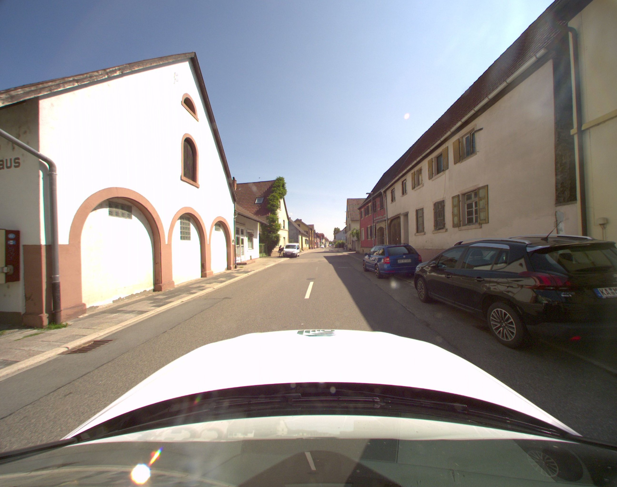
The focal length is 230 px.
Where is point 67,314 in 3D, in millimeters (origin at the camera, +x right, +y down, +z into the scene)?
(-5296, 1531, 4979)

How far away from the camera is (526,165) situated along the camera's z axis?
22.5 ft

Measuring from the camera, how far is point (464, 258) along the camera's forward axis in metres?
4.45

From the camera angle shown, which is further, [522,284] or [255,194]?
[255,194]

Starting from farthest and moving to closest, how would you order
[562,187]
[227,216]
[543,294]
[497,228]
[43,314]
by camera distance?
[227,216], [497,228], [562,187], [43,314], [543,294]

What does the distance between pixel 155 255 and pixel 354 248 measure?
117 ft

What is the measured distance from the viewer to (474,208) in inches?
365

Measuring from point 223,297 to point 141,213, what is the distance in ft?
13.1

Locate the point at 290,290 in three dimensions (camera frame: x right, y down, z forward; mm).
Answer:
(-727, 1577, 7577)

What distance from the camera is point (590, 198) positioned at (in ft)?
17.1

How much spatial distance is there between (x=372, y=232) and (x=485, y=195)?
1674 centimetres

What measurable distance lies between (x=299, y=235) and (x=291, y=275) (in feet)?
130

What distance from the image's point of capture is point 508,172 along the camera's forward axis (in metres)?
7.49

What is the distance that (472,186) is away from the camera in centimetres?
915

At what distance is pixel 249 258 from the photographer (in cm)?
2216

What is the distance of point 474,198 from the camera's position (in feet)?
30.5

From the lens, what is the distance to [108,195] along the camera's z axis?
6.06 meters

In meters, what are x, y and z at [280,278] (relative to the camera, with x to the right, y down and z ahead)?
(-1.48, 1.63, 10.44)

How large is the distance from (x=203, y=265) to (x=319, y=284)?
6179mm

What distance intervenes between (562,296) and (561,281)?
0.17m

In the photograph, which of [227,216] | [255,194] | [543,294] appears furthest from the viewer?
[255,194]

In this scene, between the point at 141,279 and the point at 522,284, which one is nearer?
the point at 522,284

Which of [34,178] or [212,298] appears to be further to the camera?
[212,298]
